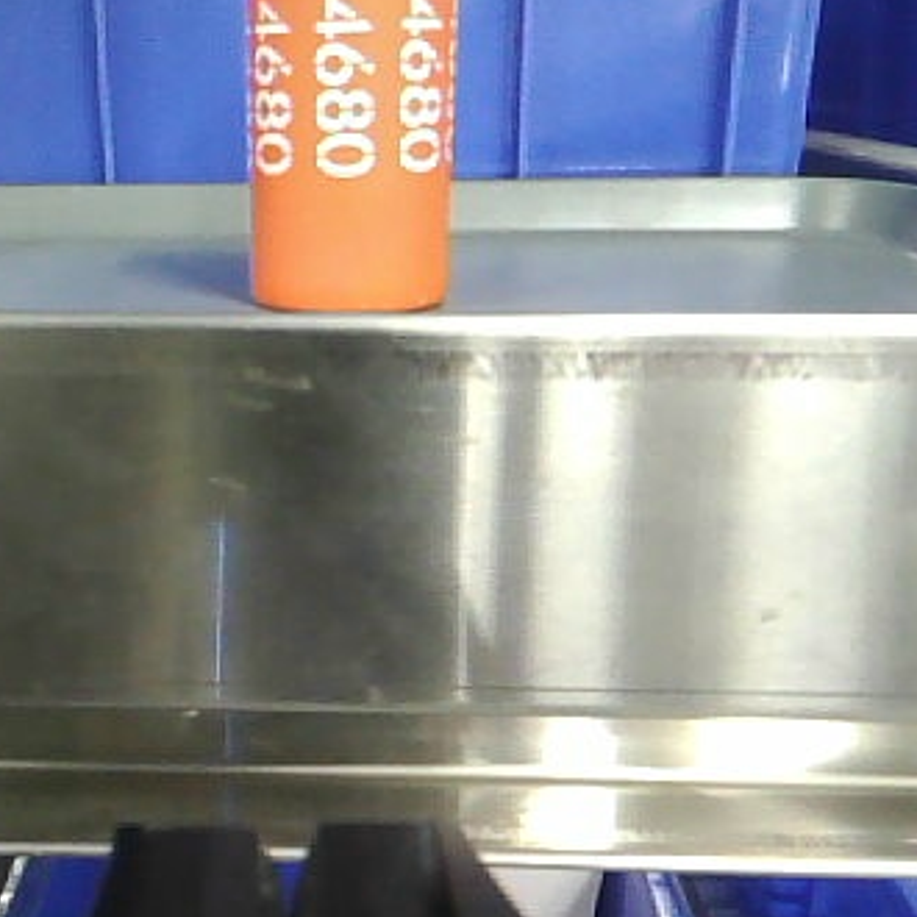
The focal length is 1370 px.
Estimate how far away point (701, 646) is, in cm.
22.9
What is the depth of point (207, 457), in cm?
22.2
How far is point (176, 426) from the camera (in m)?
0.221
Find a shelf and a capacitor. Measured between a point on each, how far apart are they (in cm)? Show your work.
Shelf: pixel (215, 518), depth ≈ 22.6 cm
Capacitor: pixel (345, 118), depth ≈ 28.9 cm
Difference across the image ≈ 8.9 cm
Depth difference = 28.9 - 22.6 = 6.3 cm
Straight-line distance = √(difference across the image² + depth difference²) = √(8.9² + 6.3²) = 10.9 cm
